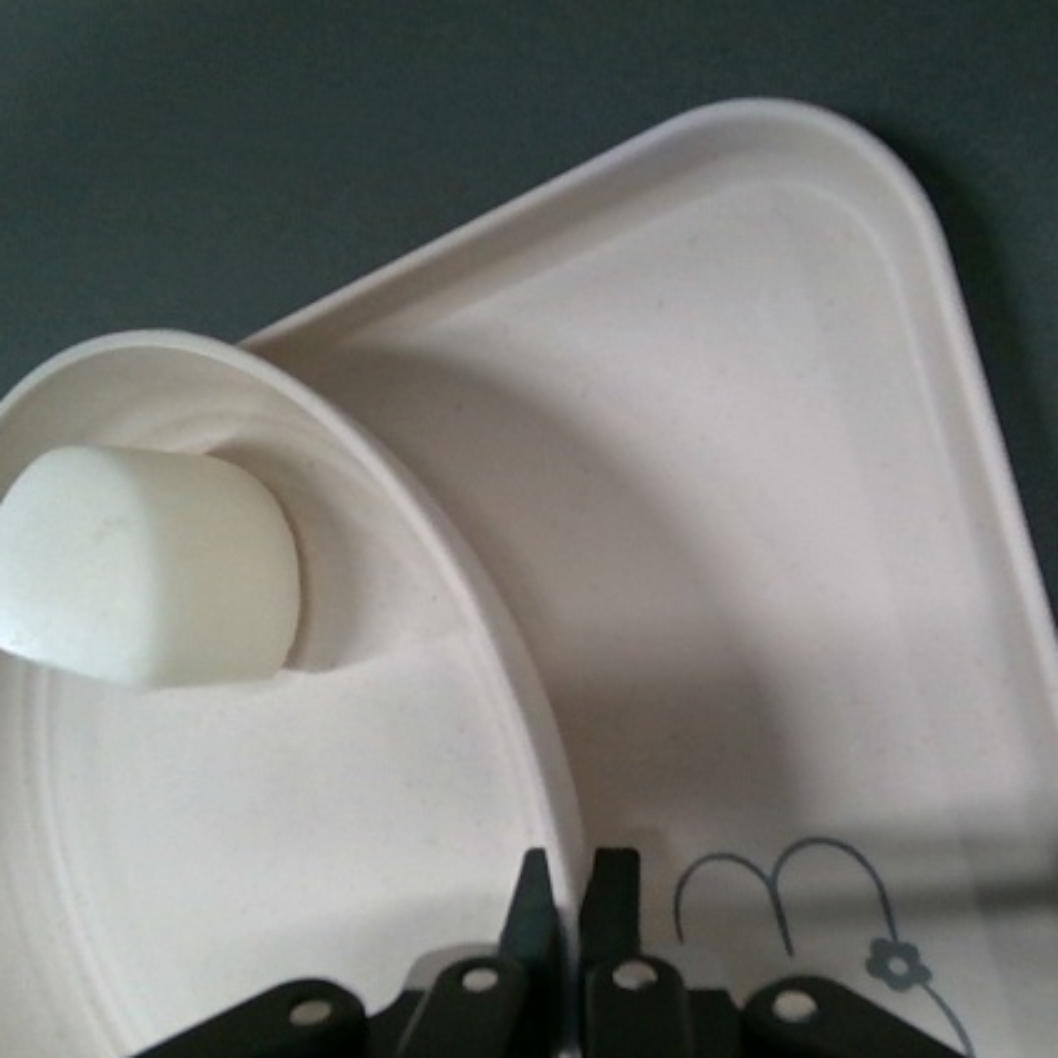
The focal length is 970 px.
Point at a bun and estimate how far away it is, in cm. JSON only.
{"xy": [136, 566], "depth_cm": 14.7}
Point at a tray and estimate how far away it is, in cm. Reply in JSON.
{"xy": [819, 551], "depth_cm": 16.7}
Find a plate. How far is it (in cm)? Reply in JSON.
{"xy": [196, 824], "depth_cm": 19.1}
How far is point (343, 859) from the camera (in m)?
0.18
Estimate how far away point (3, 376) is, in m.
0.26
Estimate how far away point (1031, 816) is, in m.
0.16
